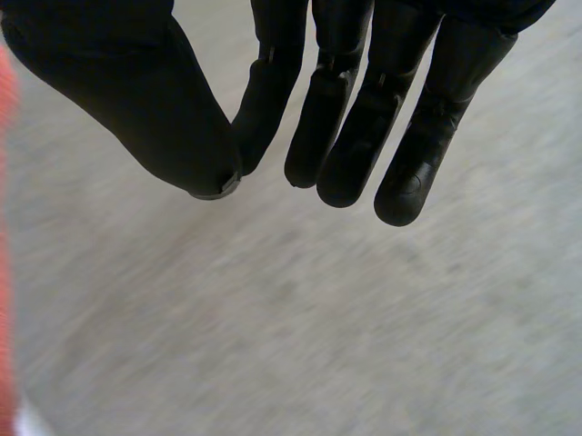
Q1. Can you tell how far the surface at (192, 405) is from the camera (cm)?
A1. 52.1 cm

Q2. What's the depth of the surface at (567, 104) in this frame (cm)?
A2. 60.4 cm

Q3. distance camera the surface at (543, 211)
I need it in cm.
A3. 56.2 cm

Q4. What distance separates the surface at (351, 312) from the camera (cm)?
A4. 54.0 cm

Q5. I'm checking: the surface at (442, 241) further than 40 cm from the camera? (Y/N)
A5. Y

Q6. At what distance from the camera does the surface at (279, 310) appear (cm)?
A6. 54.6 cm

